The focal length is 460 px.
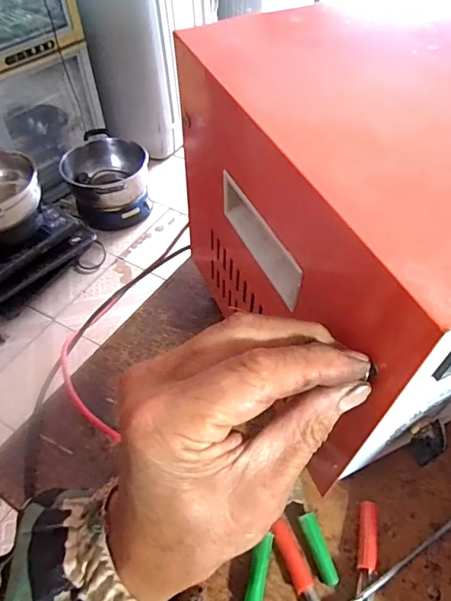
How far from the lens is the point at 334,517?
0.313 meters

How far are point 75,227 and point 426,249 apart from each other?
53.22 inches

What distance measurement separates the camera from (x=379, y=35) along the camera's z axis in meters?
0.261

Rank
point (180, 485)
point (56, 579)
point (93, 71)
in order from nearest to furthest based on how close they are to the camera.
point (180, 485)
point (56, 579)
point (93, 71)

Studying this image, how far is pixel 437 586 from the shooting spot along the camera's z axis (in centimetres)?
28.9

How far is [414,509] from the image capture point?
1.036ft

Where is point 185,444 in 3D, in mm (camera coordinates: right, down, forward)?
(-14, 51, 168)

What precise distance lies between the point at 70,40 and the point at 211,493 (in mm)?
1574

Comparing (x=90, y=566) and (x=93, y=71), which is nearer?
(x=90, y=566)

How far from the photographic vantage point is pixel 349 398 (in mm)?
189

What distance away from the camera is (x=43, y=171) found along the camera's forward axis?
5.355 feet

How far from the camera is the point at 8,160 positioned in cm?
125.9

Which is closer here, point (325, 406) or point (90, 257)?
point (325, 406)

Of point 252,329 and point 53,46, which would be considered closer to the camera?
point 252,329

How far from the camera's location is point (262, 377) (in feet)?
0.558

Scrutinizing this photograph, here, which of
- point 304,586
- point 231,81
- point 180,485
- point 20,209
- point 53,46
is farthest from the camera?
point 53,46

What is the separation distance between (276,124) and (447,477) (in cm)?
27.7

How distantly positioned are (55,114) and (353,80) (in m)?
1.656

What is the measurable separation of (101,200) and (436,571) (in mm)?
1430

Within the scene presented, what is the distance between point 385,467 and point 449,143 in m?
0.232

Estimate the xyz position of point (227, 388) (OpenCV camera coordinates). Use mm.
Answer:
(1, 32, 169)

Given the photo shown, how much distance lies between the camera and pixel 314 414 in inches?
7.35

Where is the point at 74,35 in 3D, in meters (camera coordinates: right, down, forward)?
(-0.466, -0.828, 1.406)
